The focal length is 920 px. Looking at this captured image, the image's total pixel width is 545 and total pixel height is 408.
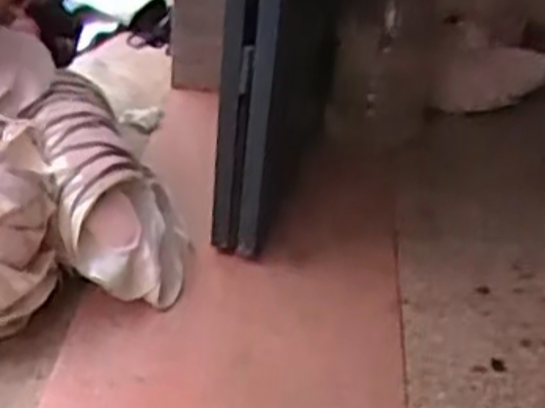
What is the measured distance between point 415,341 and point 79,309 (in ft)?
1.755

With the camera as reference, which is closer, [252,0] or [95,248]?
[252,0]

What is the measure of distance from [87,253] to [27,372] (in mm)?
205

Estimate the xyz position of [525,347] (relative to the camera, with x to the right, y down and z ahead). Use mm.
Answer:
(401, 229, 1491)

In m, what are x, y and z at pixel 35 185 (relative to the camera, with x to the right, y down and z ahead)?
(-0.347, -0.026, 1.321)

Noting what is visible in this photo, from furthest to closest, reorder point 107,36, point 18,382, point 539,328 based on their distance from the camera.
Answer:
1. point 107,36
2. point 539,328
3. point 18,382

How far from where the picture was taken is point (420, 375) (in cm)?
140.9

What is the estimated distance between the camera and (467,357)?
4.759 feet

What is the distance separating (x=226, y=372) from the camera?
140.1cm

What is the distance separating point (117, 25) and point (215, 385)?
1536mm

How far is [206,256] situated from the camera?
5.346ft

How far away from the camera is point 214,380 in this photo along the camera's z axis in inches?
54.25

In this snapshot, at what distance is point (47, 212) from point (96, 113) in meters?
0.240

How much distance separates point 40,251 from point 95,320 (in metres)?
0.141

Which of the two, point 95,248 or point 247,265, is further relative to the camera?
point 247,265

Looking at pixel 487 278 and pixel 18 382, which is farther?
pixel 487 278

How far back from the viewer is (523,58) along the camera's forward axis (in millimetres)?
2585

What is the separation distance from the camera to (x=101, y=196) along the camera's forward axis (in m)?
1.445

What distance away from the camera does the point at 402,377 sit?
1.423 m

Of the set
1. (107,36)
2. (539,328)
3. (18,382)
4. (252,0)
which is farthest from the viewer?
(107,36)

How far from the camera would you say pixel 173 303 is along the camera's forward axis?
1.491 meters

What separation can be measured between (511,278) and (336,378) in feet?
1.368

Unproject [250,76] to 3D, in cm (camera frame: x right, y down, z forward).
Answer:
(-3.4, -19.5, 139.1)
